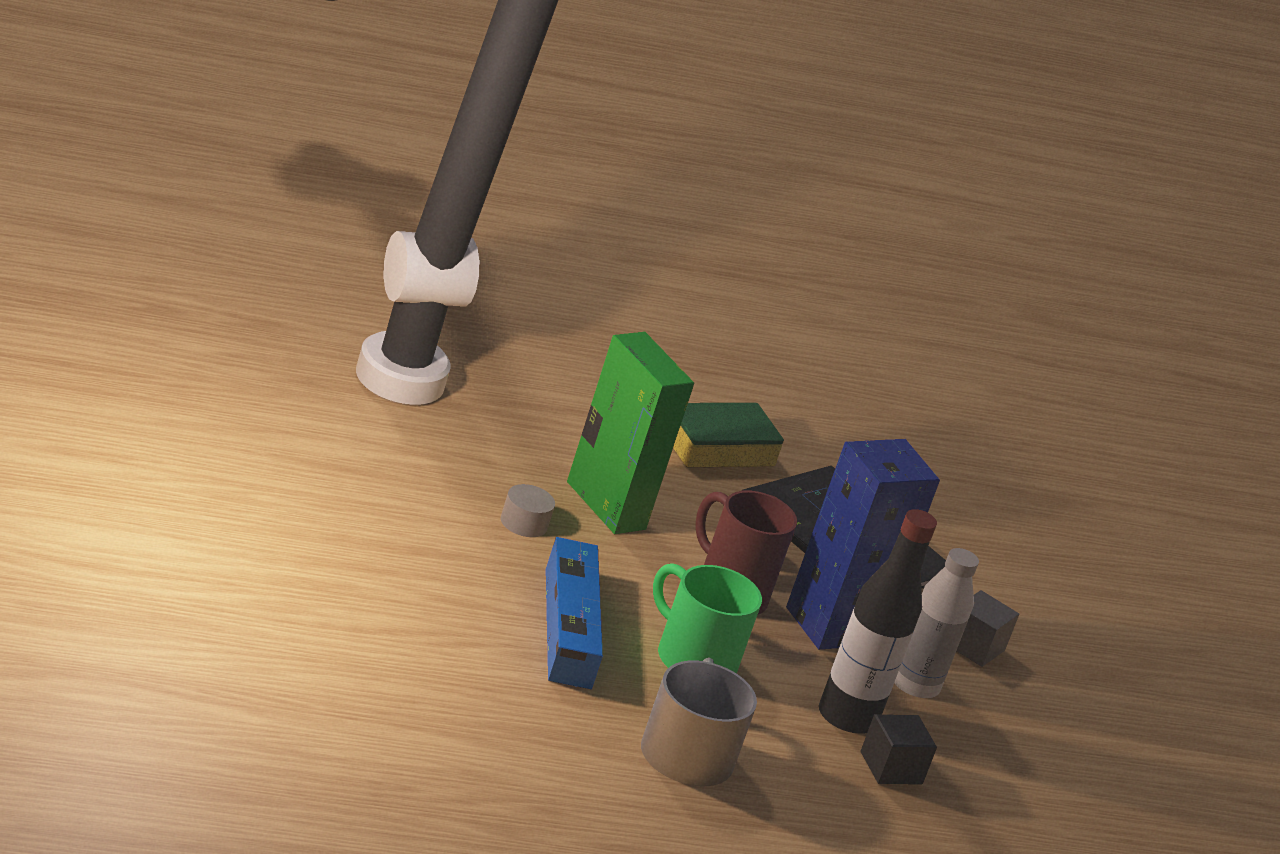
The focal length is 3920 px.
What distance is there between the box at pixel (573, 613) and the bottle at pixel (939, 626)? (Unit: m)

0.36

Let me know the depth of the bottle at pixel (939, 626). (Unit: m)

3.76

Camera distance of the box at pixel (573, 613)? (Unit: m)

3.69

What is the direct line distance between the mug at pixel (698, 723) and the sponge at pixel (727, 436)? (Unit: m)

0.56

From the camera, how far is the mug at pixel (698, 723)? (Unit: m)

3.54

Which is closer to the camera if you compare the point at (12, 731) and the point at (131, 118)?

point at (12, 731)

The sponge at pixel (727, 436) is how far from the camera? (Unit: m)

4.04

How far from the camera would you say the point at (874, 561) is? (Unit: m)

3.78

